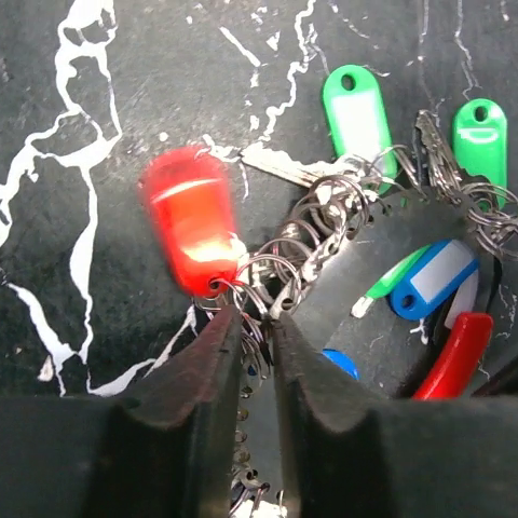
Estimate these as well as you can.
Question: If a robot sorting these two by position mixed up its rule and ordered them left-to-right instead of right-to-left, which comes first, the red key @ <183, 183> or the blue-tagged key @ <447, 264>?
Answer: The red key

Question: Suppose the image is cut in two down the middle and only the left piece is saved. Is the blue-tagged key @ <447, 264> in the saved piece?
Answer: No

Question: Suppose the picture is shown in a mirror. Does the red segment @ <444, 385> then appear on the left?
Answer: Yes

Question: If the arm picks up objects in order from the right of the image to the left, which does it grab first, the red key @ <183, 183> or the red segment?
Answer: The red segment

